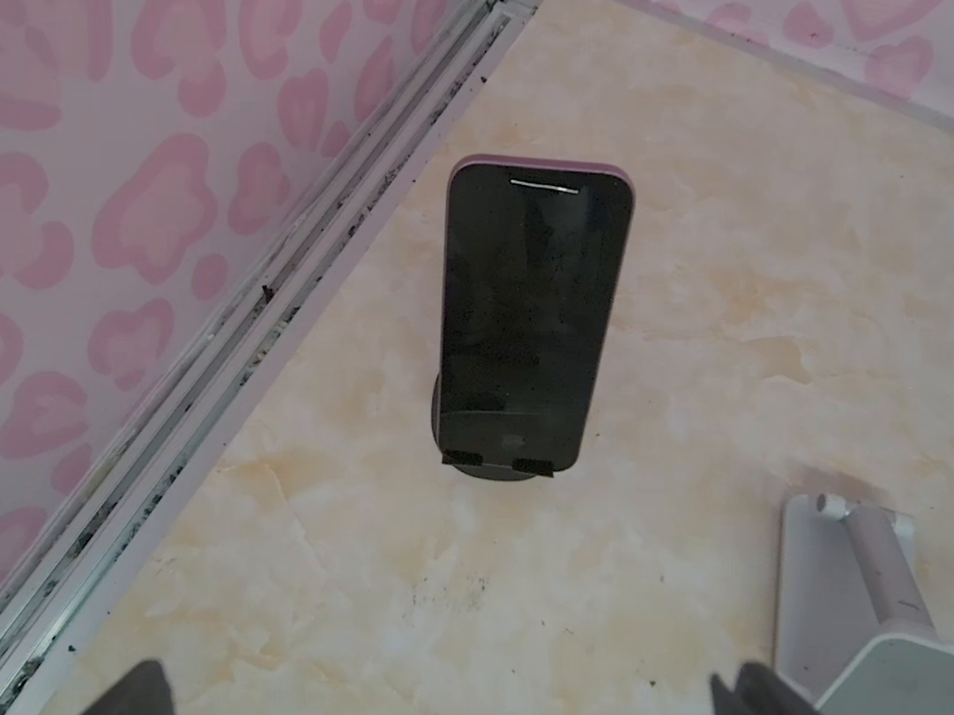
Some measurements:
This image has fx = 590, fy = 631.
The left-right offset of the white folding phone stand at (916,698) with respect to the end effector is 7.7 in right.
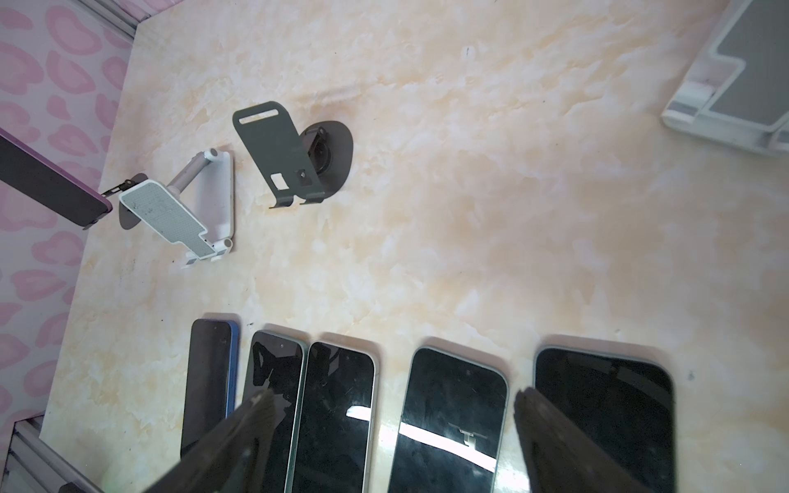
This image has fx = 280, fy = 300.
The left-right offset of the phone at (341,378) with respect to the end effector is 1.6 in left.
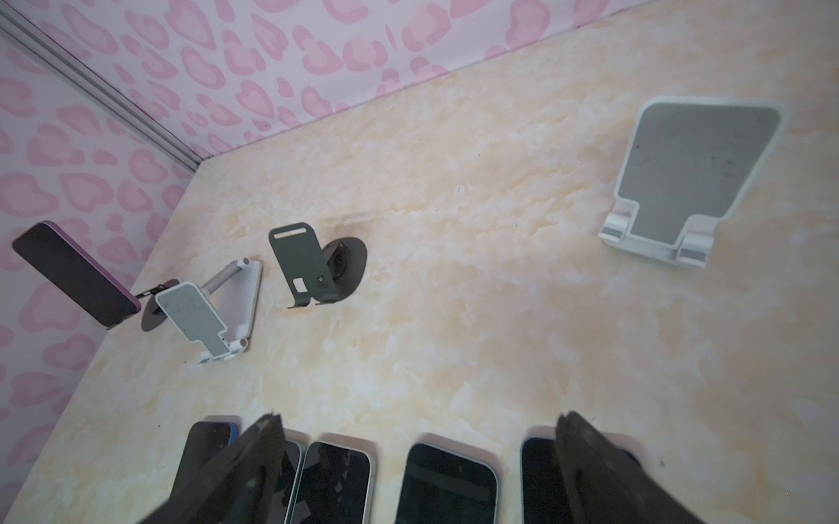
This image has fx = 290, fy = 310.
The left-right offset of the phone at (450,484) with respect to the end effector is 1.0 in right.
